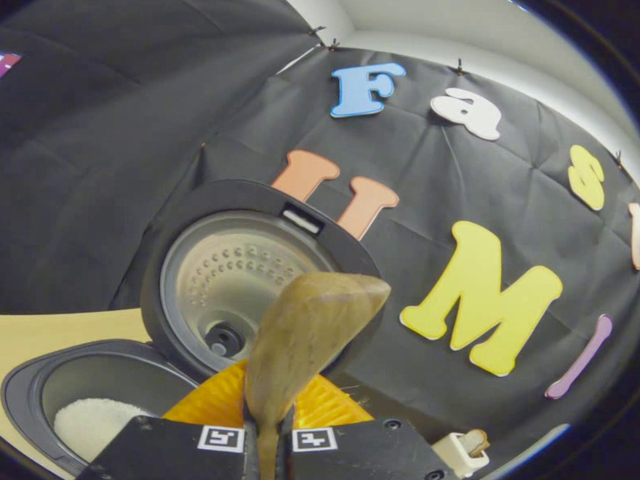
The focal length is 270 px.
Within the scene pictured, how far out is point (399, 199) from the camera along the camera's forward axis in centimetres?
60.1

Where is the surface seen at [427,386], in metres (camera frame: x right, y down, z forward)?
(0.259, 0.348, 0.467)

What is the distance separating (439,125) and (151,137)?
722 millimetres

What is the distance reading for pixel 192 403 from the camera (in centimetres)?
7.9

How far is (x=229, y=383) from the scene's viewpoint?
9.9 centimetres

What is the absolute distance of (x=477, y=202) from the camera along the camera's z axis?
546 millimetres

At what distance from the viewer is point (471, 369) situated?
17.87 inches

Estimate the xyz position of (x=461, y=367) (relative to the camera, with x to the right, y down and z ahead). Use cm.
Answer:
(33.0, 29.7, 46.3)

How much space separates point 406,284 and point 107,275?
727 mm

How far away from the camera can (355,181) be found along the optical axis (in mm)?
628

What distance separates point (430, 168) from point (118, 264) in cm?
81.8

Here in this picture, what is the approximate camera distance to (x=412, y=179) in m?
0.605

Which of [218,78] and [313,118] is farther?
[313,118]

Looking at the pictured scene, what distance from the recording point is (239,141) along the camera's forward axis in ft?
2.213

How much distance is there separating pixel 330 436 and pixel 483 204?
64.0cm

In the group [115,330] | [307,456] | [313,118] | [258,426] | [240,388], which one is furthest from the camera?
[313,118]

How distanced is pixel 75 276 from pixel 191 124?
0.569m

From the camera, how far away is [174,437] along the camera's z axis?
50 millimetres

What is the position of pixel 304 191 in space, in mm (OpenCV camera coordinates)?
(-35, -134, 644)

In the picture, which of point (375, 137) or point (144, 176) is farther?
point (375, 137)

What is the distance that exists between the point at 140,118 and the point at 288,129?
418mm

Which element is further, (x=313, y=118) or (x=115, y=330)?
(x=313, y=118)

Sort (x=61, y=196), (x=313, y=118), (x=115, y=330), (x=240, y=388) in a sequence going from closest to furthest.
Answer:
(x=240, y=388), (x=115, y=330), (x=61, y=196), (x=313, y=118)
